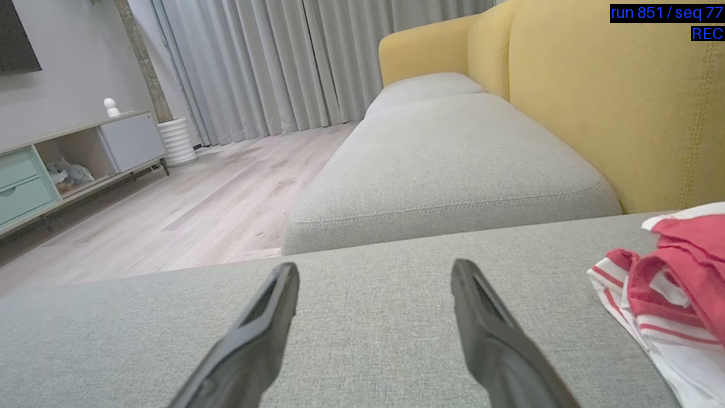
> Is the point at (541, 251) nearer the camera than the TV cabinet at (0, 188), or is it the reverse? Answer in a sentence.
The point at (541, 251) is nearer.
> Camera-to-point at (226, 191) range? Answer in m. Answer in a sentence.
The depth is 2.23m.
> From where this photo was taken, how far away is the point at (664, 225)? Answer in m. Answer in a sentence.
That's 0.22m.
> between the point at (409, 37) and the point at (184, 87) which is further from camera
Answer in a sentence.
The point at (184, 87) sits farther back.
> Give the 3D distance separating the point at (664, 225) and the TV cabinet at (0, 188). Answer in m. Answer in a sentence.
It's about 2.48m.
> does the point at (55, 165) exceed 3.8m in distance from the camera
no
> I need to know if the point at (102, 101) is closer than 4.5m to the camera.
yes
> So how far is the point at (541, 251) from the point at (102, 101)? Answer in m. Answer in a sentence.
The distance is about 3.33m.
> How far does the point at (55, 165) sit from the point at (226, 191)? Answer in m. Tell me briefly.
1.10m or so.
